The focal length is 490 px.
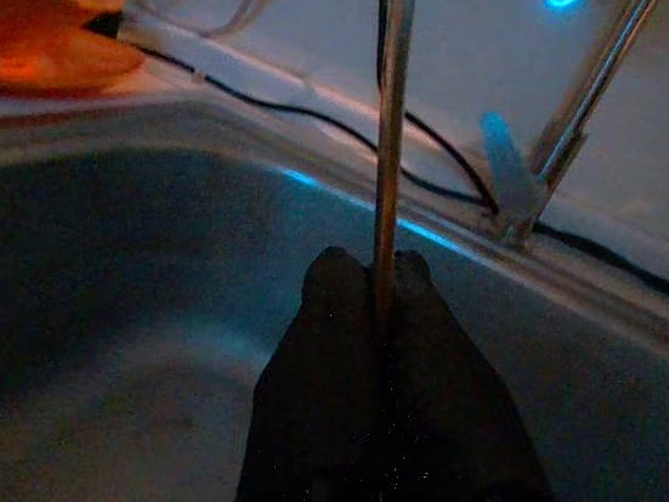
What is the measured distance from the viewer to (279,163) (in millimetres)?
351

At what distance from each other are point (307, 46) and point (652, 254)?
331 millimetres

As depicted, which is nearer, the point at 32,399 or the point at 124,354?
the point at 32,399

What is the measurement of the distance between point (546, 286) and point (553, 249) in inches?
2.18

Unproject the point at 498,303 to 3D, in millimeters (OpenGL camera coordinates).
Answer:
(111, -35, -332)

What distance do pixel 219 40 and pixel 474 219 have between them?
0.939ft

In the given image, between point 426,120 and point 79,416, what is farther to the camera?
point 426,120

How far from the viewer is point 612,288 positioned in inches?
13.67

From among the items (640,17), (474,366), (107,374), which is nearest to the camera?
(474,366)

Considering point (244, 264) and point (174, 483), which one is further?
point (244, 264)

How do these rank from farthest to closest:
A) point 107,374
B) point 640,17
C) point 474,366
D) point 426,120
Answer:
1. point 426,120
2. point 107,374
3. point 640,17
4. point 474,366

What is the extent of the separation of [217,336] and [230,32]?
10.86 inches

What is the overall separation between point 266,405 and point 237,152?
0.300 meters

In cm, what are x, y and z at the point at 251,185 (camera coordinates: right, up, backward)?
(-6.0, 4.7, -34.8)

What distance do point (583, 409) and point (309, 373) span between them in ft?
1.064

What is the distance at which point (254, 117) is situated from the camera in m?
0.397

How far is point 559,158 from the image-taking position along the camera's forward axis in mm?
335

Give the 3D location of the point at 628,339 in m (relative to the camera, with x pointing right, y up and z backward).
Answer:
(0.186, -0.056, -0.311)

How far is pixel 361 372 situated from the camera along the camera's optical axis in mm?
63

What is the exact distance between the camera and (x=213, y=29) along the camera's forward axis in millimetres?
446

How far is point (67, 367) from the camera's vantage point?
0.312 meters

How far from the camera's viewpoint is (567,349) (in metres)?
0.323

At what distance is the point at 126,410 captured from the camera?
33.7 centimetres
